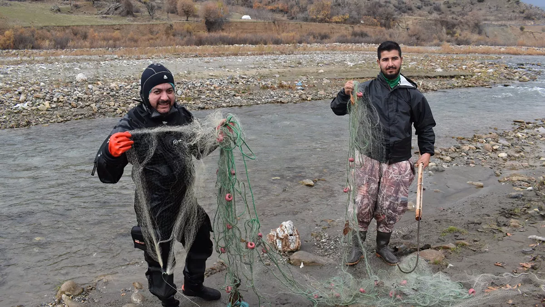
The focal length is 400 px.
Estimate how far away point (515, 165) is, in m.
7.461
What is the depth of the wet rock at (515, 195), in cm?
582.0
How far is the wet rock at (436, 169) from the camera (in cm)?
728.5
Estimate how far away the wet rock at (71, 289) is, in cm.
392.2
